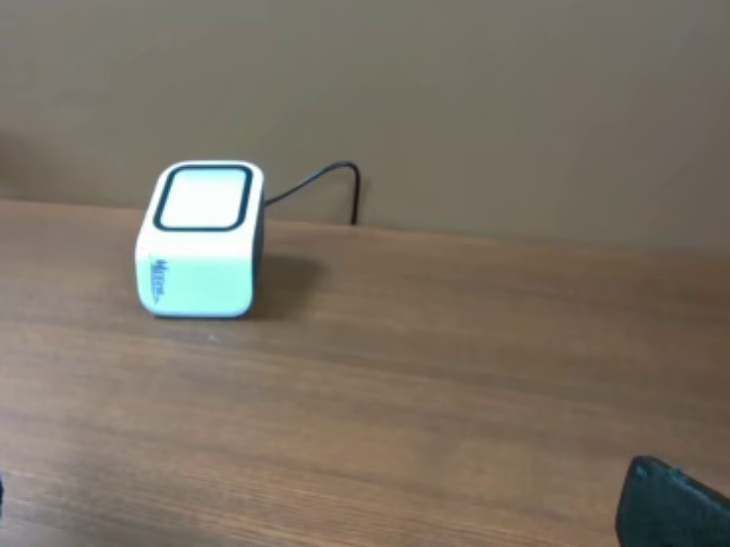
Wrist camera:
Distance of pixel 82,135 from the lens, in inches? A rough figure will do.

26 in.

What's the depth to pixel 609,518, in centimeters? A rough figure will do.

33 cm.

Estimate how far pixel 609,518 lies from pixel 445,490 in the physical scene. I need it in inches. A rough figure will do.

3 in.

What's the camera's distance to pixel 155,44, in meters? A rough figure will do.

0.60 m.

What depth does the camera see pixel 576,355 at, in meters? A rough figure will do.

0.46 m.

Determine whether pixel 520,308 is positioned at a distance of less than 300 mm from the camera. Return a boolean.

False

